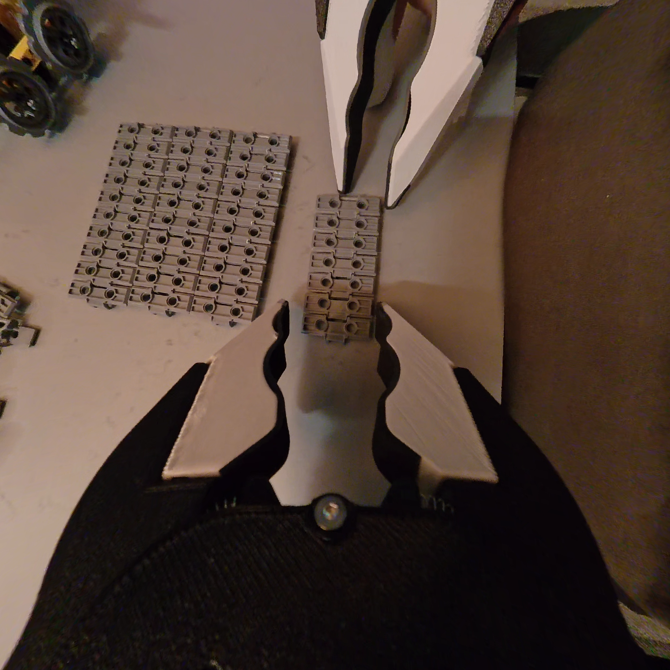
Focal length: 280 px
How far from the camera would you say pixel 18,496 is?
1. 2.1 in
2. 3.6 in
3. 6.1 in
3

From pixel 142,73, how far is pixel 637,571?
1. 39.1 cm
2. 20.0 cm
1

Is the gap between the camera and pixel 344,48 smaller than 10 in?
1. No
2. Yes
2

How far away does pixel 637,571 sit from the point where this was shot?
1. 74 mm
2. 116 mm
2

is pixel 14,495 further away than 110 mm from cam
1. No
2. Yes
2

